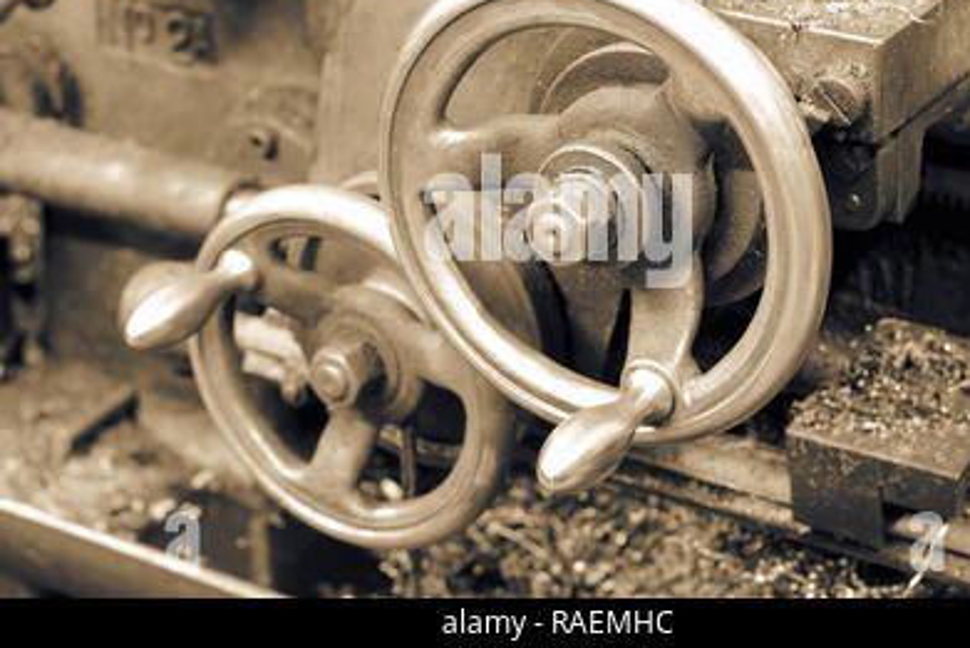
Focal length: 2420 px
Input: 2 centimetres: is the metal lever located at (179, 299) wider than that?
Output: Yes.
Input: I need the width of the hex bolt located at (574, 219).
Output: Approx. 3.5 centimetres.
